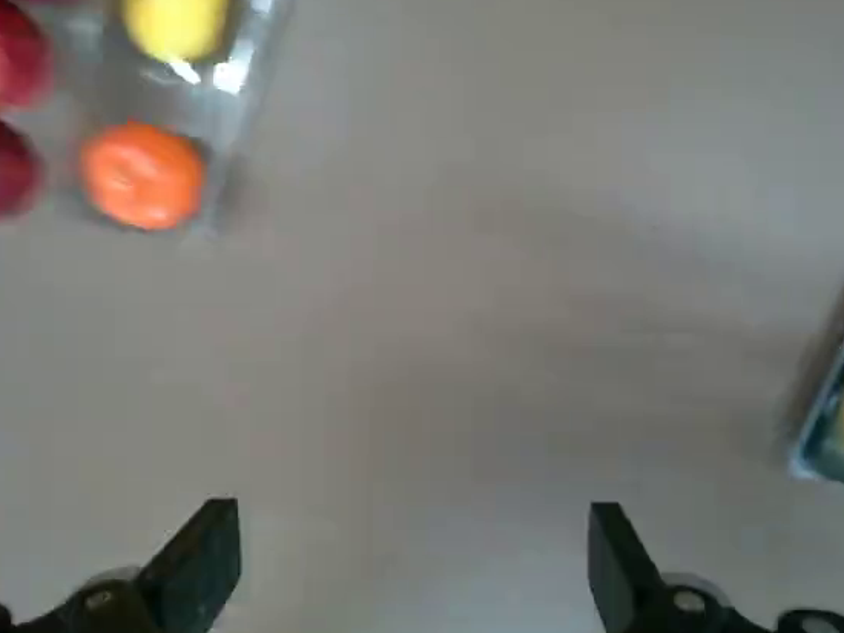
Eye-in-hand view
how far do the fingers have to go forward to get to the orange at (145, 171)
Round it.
Around 29 cm to go.
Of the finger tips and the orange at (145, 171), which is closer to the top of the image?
The orange at (145, 171) is nearer the top of the image than the finger tips.
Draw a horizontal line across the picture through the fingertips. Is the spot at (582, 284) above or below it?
The spot at (582, 284) appears above the fingertips in the picture.
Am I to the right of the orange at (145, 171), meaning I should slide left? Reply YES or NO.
YES
